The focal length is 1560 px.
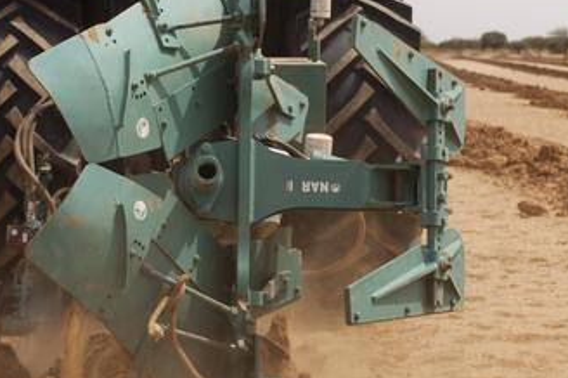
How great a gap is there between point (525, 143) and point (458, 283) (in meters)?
13.2

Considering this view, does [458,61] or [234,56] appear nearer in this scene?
[234,56]

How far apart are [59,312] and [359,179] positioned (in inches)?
46.2

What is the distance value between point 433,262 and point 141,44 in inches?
43.6

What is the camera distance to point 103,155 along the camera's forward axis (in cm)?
448

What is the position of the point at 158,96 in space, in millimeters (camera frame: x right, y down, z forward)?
(-375, -277, 4650)

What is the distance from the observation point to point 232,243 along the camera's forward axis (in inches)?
184

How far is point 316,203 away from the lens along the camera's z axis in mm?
4698

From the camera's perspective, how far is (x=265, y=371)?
4.82 meters

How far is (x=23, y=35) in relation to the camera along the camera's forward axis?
6.54m

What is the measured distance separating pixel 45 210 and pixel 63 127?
137 centimetres

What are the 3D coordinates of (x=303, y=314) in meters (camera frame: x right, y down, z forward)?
(0.09, 0.57, 7.12)

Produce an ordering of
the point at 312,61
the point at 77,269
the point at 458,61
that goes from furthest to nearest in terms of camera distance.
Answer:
1. the point at 458,61
2. the point at 312,61
3. the point at 77,269

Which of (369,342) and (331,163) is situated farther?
(369,342)

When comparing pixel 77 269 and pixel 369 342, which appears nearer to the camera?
pixel 77 269

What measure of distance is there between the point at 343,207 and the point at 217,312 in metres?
0.50

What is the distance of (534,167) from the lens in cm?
1470

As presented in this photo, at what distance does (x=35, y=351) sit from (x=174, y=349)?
106 cm

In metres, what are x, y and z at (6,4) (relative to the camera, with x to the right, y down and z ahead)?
(-1.22, -0.81, 6.79)

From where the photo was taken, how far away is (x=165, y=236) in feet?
14.7

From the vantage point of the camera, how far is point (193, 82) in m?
4.76

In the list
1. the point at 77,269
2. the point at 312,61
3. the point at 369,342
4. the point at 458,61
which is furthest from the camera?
the point at 458,61

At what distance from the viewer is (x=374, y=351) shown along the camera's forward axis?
22.8 feet
